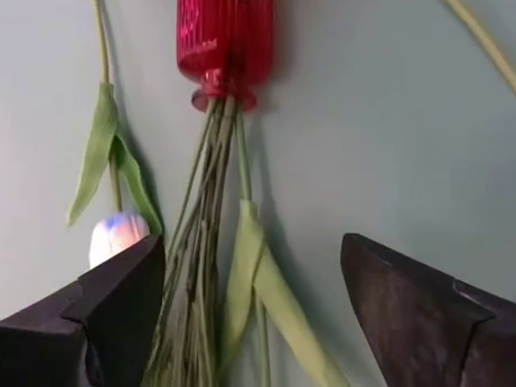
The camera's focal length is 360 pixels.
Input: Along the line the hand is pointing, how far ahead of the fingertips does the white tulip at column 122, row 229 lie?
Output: roughly 89 millimeters
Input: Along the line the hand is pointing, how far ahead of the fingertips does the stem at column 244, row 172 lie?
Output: roughly 94 millimeters
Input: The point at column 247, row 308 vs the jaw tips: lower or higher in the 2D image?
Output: lower
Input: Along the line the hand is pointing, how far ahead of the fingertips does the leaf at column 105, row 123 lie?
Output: roughly 134 millimeters
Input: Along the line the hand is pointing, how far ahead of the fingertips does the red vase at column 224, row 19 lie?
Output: roughly 86 millimeters
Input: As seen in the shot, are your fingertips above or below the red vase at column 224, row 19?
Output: below
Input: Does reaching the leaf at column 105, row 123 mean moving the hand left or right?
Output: left
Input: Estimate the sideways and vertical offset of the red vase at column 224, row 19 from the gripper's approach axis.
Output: left: 8 millimeters, then up: 72 millimeters
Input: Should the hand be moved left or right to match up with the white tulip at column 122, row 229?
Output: left
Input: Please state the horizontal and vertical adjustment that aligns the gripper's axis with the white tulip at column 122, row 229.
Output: left: 66 millimeters, then down: 37 millimeters
